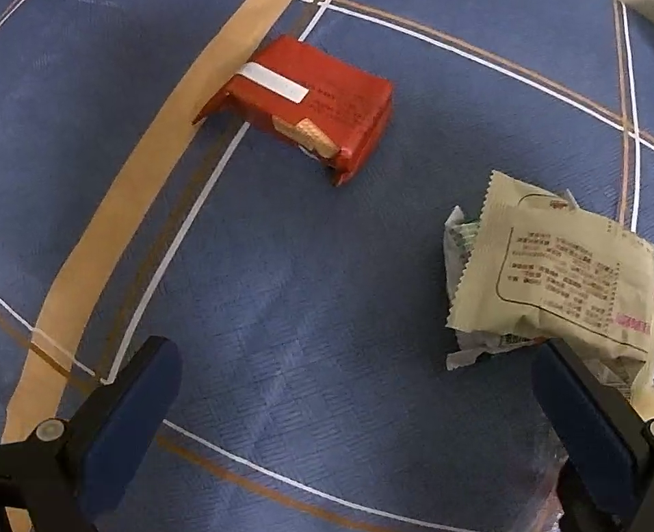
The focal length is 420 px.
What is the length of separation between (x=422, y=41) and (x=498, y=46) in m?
0.048

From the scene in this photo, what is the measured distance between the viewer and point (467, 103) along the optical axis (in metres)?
0.192

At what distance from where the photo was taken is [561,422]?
0.292 feet

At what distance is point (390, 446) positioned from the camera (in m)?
0.151

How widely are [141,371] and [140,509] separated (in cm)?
9.4

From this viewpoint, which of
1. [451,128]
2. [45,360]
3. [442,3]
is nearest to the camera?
[45,360]

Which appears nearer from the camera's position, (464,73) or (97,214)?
(97,214)

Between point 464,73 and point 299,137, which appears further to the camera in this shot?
point 464,73

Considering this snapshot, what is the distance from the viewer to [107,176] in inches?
6.87

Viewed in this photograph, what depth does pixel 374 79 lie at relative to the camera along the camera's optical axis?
165 mm

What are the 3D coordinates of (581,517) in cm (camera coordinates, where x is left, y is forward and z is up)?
(-7.2, 9.0, -7.7)

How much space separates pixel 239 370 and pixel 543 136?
18.2 cm

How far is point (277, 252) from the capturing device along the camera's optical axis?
169 mm

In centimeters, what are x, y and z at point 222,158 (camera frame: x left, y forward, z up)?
(4.7, 17.9, 4.7)

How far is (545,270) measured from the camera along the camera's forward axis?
5.03 inches

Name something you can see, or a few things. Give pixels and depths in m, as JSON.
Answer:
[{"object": "blue plaid cloth", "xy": [286, 298], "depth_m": 0.164}, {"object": "red wafer packet", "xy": [304, 105], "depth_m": 0.162}]

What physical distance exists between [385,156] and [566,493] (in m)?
0.155

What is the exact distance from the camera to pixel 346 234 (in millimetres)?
172
